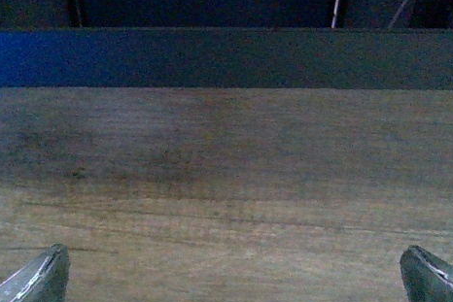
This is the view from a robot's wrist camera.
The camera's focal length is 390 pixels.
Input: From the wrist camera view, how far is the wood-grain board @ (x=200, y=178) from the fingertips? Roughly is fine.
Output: 15 centimeters.
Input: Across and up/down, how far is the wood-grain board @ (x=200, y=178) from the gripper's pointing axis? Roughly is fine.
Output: Left 1 centimeter, then down 6 centimeters.
